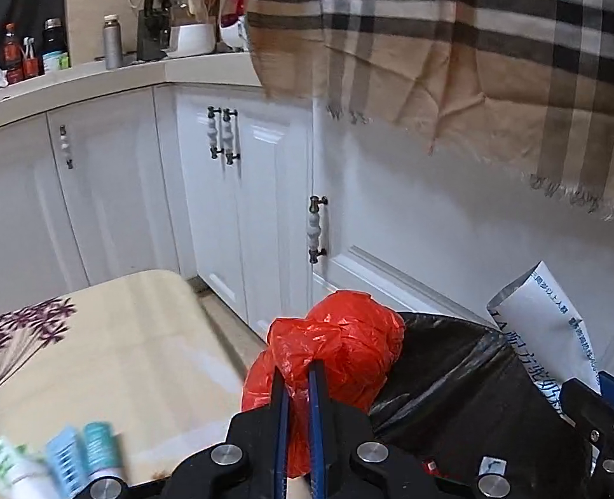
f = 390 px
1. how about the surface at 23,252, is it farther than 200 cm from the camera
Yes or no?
No
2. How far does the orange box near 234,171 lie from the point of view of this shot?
I can't find the orange box in this picture.
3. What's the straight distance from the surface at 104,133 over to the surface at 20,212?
30.6 cm
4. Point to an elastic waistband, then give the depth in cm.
No elastic waistband in view, so I can't say.
